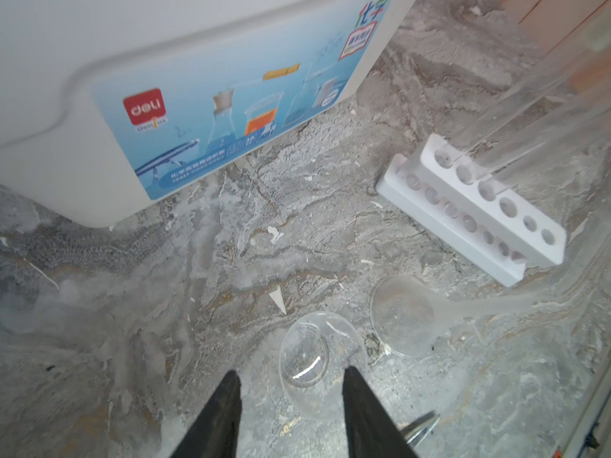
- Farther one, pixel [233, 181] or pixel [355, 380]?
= pixel [233, 181]
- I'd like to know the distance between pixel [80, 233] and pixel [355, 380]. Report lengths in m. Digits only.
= 0.197
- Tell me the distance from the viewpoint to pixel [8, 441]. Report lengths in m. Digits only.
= 0.128
